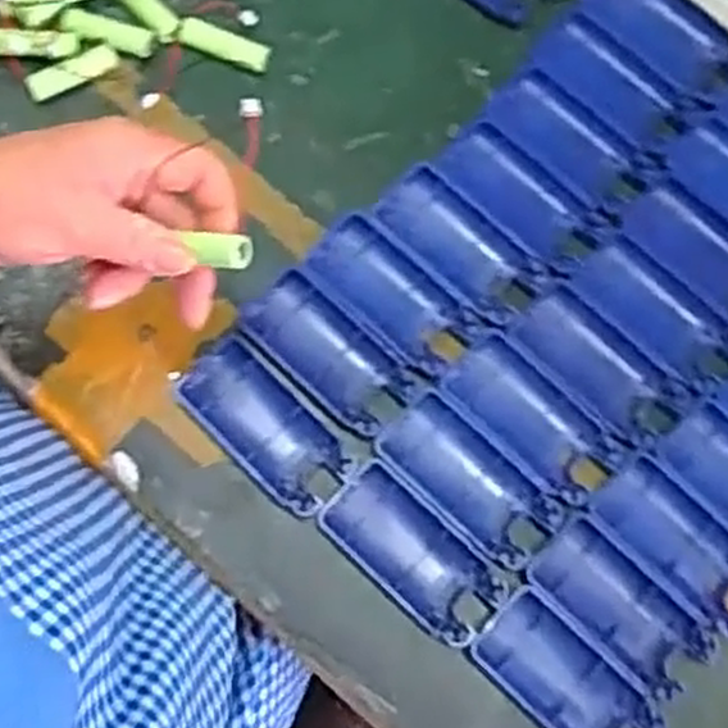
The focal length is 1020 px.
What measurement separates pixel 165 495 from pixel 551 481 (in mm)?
196

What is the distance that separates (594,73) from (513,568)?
0.28 meters

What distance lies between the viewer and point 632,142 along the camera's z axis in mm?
576

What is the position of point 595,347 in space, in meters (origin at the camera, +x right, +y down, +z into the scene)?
(0.121, -0.009, 0.548)

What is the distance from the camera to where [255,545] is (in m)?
0.52

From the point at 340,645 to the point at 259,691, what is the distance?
0.245 ft

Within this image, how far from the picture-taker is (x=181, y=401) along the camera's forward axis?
52.3cm

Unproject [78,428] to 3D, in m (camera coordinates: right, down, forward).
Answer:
(-0.147, 0.033, 0.520)

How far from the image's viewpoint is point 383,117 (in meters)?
0.58

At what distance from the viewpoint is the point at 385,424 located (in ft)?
1.73

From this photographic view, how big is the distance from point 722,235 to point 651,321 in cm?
6.5

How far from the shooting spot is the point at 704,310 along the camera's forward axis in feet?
1.84

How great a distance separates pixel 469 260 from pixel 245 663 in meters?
0.25

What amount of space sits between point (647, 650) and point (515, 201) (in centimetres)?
24.0

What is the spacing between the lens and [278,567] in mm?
522

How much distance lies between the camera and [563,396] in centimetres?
54.1

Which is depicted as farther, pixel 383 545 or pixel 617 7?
pixel 617 7

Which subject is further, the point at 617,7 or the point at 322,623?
the point at 617,7

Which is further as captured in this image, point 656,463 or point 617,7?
point 617,7

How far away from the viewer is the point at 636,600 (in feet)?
1.71

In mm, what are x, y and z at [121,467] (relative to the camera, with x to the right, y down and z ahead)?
(-124, 53, 520)
